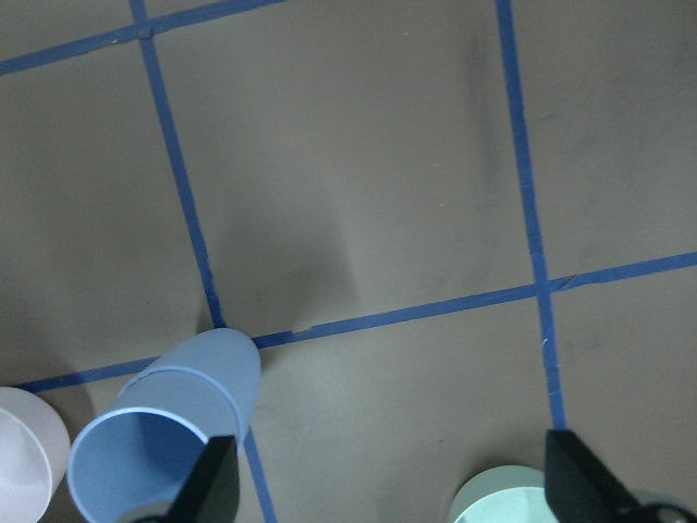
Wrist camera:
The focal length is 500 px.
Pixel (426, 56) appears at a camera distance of 342 millimeters.
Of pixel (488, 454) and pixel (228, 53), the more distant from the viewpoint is pixel (488, 454).
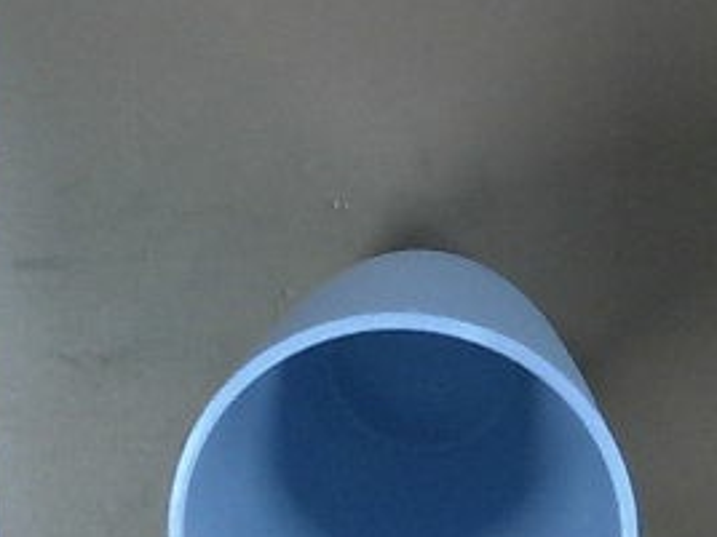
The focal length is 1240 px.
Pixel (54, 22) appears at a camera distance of 298 millimeters.
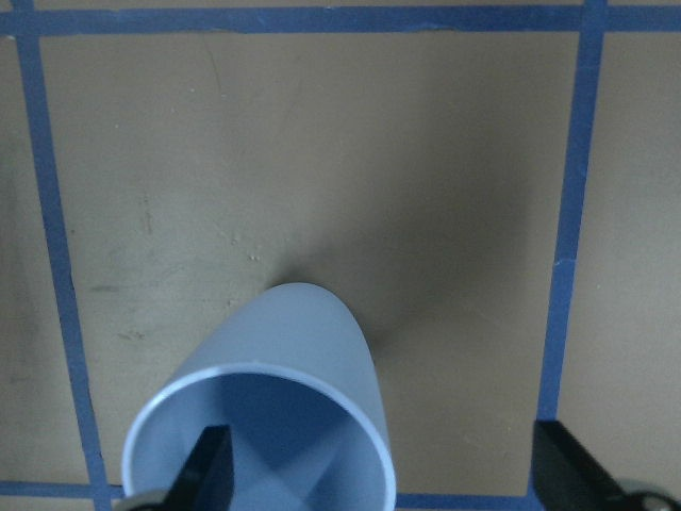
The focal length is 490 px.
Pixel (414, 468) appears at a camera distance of 258 millimeters.
